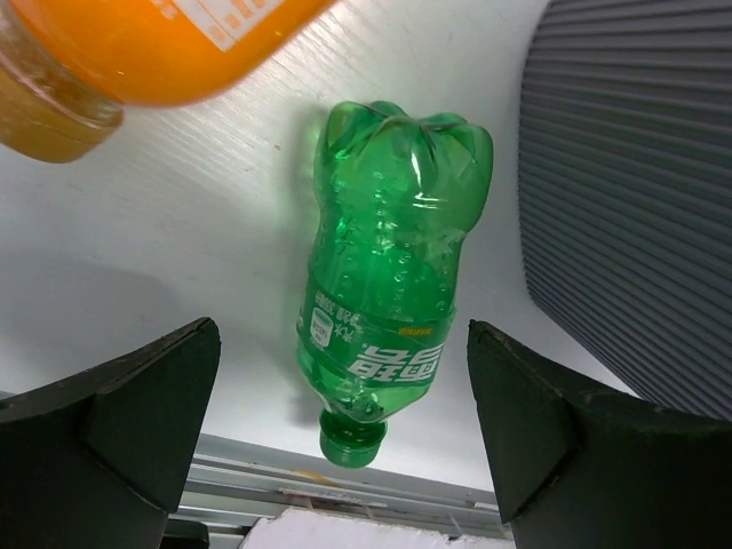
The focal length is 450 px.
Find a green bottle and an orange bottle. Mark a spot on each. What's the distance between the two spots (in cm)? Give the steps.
Green bottle: pixel (403, 182), depth ~ 14.0 cm
Orange bottle: pixel (80, 60), depth ~ 10.0 cm
Gap in the image plane ~ 7.9 cm
Depth gap = 14.0 - 10.0 = 4.0 cm
Distance = sqrt(gap in the image plane**2 + depth gap**2) = sqrt(7.9**2 + 4.0**2) = 8.9 cm
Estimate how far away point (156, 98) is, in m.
0.11
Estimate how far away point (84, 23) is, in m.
0.09
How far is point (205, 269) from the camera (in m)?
0.18
